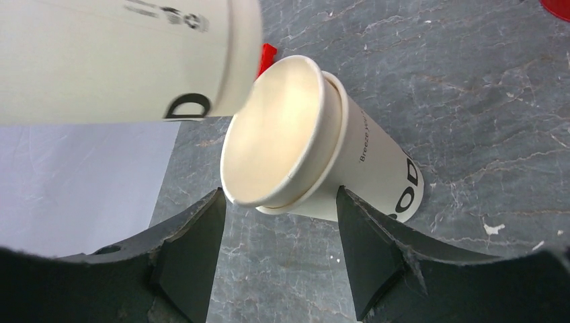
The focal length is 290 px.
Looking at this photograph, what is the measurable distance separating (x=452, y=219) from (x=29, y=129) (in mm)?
593

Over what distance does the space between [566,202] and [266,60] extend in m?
0.321

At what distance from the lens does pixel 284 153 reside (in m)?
0.139

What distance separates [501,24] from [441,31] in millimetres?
42

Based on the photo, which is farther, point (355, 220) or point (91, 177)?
point (91, 177)

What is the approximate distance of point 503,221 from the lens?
182 millimetres

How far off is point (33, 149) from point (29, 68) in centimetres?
51.8

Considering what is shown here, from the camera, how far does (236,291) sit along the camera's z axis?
330mm

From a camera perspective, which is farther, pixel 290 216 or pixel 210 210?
pixel 290 216

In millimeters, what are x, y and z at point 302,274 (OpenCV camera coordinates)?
(18, 107, 275)

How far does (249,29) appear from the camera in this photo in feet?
0.366

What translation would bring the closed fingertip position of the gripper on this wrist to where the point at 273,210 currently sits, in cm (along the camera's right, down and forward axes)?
(-0.4, 0.9, 0.4)

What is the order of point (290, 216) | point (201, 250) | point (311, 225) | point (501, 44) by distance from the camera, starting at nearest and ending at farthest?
point (201, 250) < point (501, 44) < point (311, 225) < point (290, 216)

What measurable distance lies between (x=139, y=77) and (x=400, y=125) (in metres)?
0.211

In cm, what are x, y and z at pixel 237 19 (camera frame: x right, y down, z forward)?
(-1.7, -5.4, 10.9)

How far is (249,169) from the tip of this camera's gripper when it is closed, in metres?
0.022

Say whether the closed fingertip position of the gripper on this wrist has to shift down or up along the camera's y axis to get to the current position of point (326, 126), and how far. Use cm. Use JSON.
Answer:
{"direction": "up", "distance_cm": 3.3}

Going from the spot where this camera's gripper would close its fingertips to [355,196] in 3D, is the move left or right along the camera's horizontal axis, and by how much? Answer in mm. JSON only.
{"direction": "right", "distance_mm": 33}

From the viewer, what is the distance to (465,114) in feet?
0.701

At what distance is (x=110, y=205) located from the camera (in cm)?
55.7

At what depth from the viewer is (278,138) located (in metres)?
0.146

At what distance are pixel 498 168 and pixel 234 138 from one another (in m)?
0.174

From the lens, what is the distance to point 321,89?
0.130m

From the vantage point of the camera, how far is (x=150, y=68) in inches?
3.69

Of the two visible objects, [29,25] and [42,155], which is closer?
[29,25]

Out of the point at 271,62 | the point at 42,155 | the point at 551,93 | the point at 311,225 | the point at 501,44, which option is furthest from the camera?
the point at 42,155

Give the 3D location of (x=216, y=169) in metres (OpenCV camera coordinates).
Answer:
(-0.097, 0.010, 0.422)
